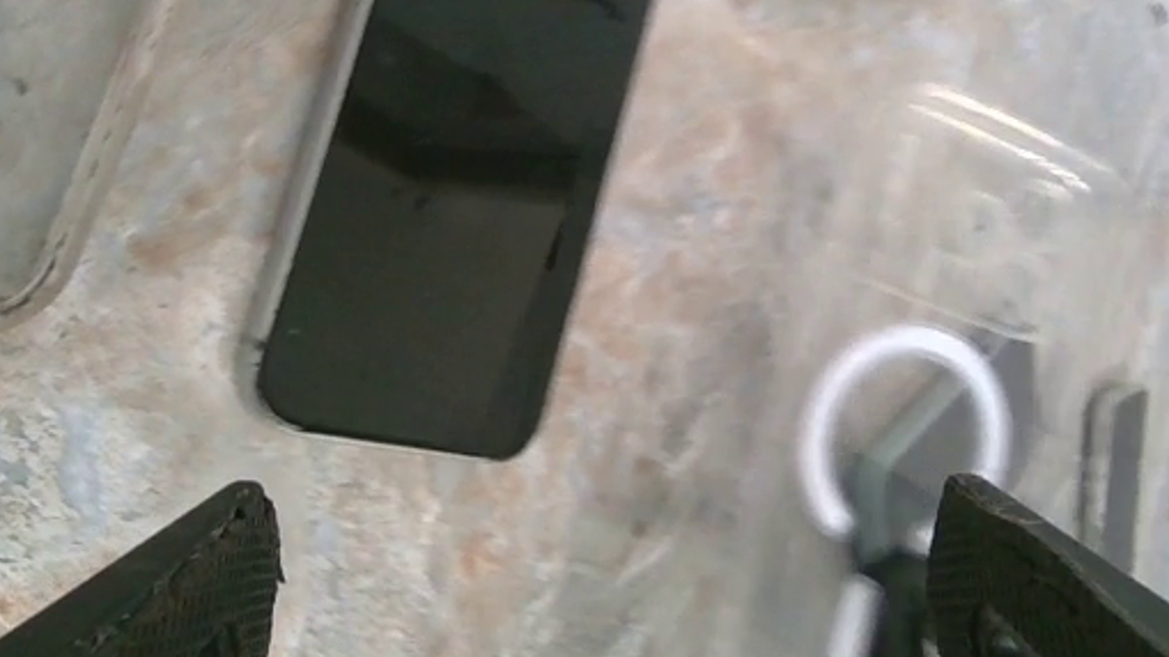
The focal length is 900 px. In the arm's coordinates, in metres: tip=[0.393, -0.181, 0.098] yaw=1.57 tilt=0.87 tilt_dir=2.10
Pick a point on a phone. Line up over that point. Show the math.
Phone: pixel (444, 191)
Going straight down, the gripper lands at: (230, 374)
Offset right in the picture ≈ 0.041 m
Offset up in the picture ≈ 0.031 m
Picture right, in the arm's axes = (cos(yaw), sin(yaw)) = (cos(1.57), sin(1.57)) = (0.001, 1.000)
Picture up, in the arm's axes = (-sin(yaw), cos(yaw)) = (-1.000, 0.001)
Move = offset right × picture right + offset up × picture up = 0.041 × (0.001, 1.000) + 0.031 × (-1.000, 0.001) = (-0.031, 0.041) m
Goal = tip + move = (0.393, -0.181) + (-0.031, 0.041) = (0.362, -0.140) m
Distance to move = √((-0.031)² + 0.041²) = 0.051 m
Lined up to begin with (within 0.02 m)? 0.051 ≥ 0.02, so no
